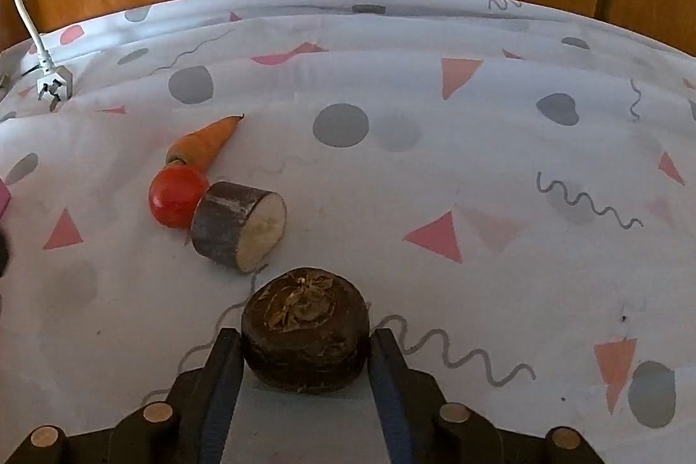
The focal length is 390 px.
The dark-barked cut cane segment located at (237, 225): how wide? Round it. 3 cm
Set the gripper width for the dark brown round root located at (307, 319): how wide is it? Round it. 4 cm
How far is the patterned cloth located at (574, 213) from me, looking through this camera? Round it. 16 cm
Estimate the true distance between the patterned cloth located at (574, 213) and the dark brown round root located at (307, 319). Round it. 14 cm
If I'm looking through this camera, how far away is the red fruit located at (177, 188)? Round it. 16 cm
